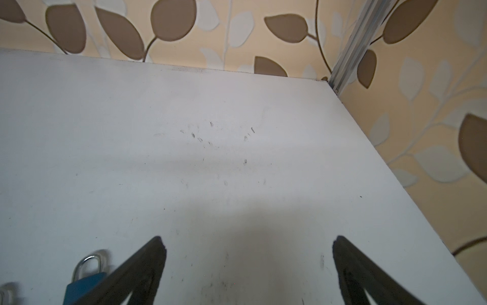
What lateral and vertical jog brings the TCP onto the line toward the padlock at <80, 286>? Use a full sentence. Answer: Depth aside, aligning with the padlock at <80, 286> needs a move of 133mm to the left and 64mm down.
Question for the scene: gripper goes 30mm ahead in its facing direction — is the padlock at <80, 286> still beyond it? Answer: no
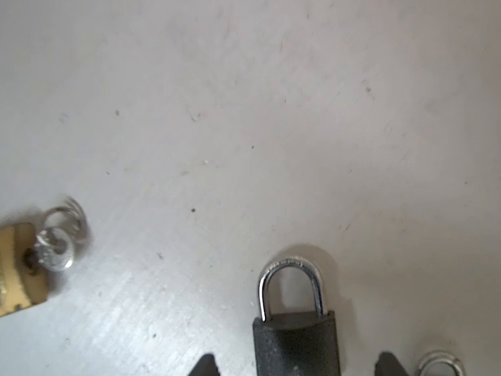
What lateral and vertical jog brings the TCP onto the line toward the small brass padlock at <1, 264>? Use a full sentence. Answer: Depth aside, aligning with the small brass padlock at <1, 264> needs a move of 107mm to the left and 7mm up.
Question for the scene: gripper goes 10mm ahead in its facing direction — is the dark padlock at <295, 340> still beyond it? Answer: yes
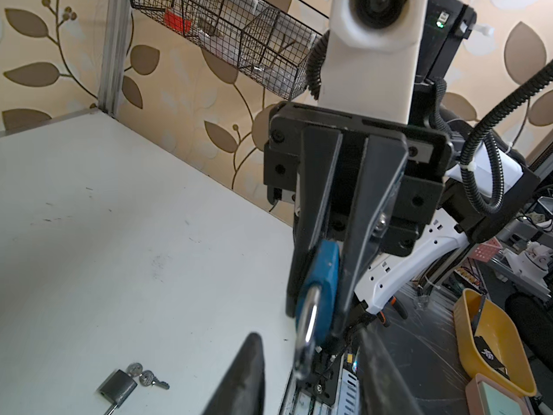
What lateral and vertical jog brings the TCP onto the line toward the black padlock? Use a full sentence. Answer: Depth aside, aligning with the black padlock needs a move of 248mm to the left and 300mm down.
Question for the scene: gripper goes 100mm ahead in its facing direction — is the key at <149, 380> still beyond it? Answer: yes
